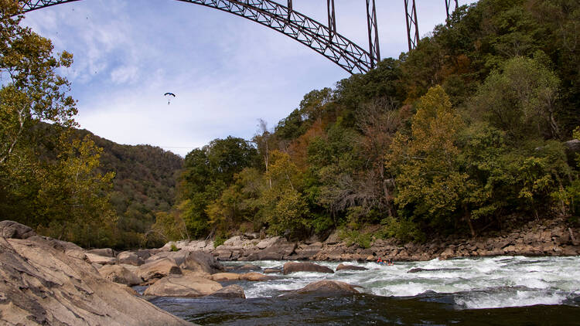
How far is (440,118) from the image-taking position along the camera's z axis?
908 inches

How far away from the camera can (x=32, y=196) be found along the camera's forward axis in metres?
20.1

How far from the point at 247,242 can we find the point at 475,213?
2692 centimetres

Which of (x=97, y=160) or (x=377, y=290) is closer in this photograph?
(x=377, y=290)

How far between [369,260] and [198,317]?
15.8 meters

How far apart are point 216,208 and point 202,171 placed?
7941 mm

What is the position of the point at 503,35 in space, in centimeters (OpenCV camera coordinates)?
(1800, -1081, 3000)

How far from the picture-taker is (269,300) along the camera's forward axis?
10.2 m

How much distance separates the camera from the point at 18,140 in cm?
1691

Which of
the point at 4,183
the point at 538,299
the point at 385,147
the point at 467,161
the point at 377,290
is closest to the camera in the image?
the point at 538,299

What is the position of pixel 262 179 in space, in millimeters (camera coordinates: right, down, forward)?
(-3395, 2056, 43906)

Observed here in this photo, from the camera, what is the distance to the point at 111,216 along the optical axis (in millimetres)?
22594

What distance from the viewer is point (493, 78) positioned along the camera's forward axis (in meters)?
23.9

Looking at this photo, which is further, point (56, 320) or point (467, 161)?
point (467, 161)

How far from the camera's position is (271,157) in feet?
142

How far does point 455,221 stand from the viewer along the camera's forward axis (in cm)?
2358

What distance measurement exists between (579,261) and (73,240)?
227 feet

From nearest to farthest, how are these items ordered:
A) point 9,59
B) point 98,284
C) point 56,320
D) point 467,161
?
point 56,320, point 98,284, point 9,59, point 467,161

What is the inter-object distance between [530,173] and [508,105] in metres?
5.30

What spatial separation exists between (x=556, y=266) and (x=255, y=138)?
44.5 metres

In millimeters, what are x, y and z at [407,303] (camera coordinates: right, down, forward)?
(2857, 3400, 8602)

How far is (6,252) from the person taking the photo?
13.8 feet

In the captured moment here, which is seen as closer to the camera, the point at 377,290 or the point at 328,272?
the point at 377,290
